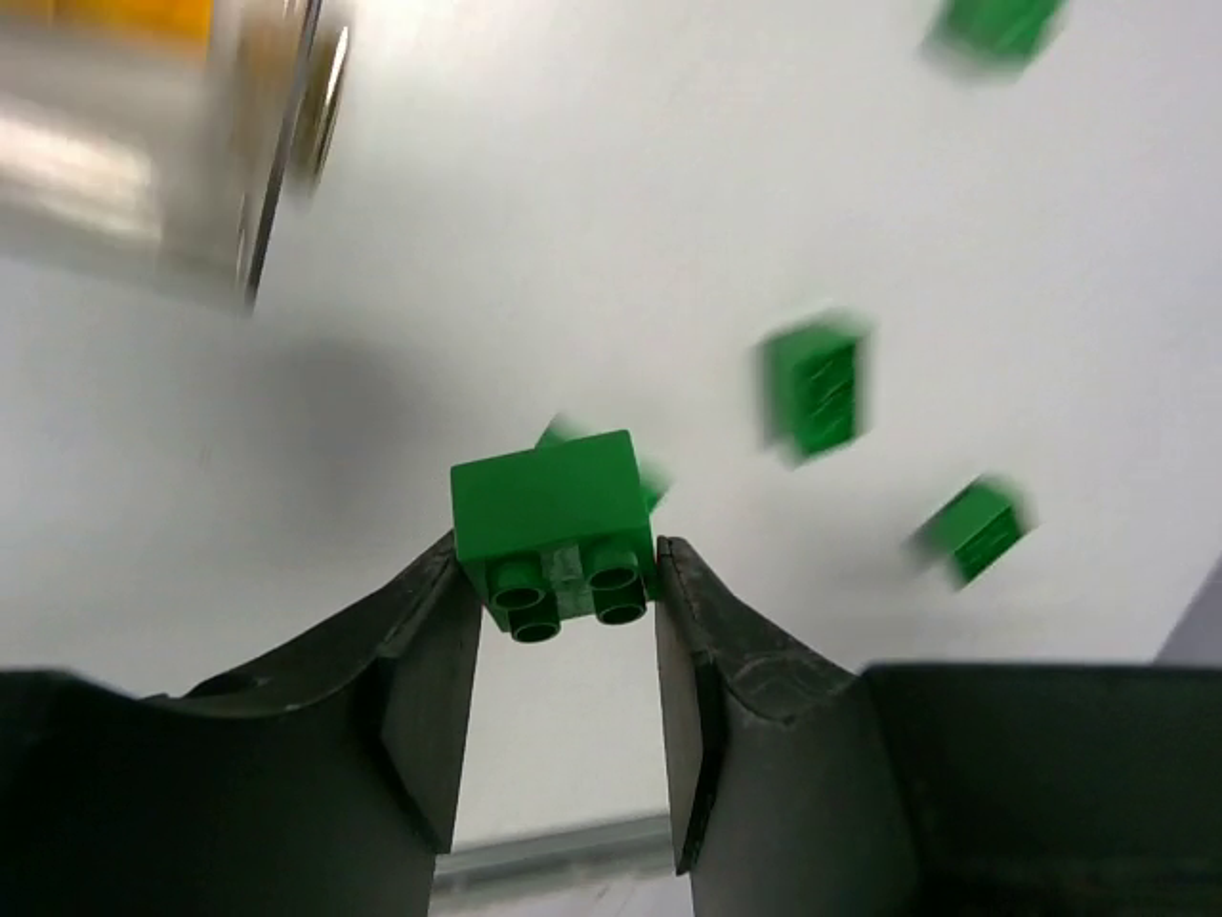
**Tell me the width of the green brick seen at [812, 362] in the real world. Answer in a sentence.**
It measures about 36 millimetres.

**Tell me the width of the green lego seen at [554, 539] in the real world. Answer in a sentence.**
It measures about 31 millimetres.

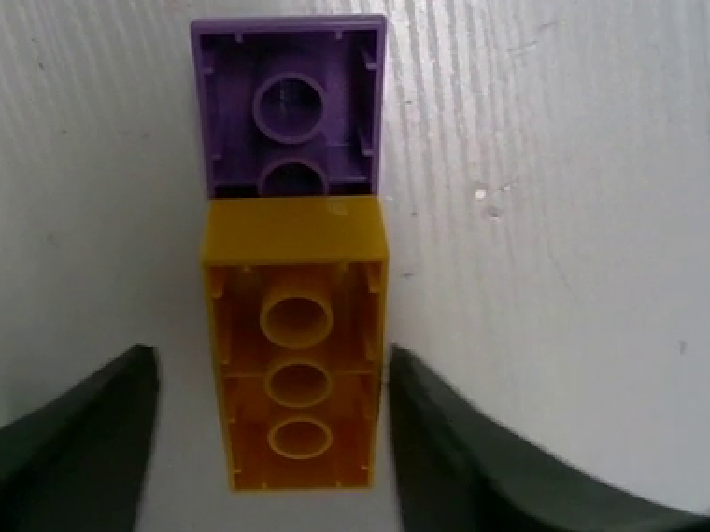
**Tell me the width of the orange-yellow lego seen at [294, 267] in the real world. Answer in a sentence.**
It measures about 31 millimetres.

**Tell me the width of the purple lego seen at [290, 86] in the real world. Answer in a sentence.**
It measures about 31 millimetres.

